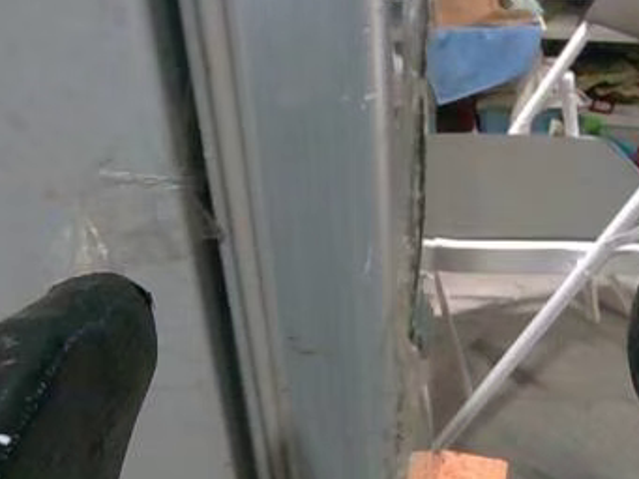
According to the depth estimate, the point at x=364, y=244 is 166mm from the camera.
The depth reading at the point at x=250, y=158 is 151mm.
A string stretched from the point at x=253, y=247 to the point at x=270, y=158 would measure 21mm.
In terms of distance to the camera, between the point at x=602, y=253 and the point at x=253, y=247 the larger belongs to the point at x=602, y=253.
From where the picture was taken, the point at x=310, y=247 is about 164mm away.
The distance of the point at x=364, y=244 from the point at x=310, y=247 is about 12mm.
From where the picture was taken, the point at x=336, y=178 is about 156mm away.
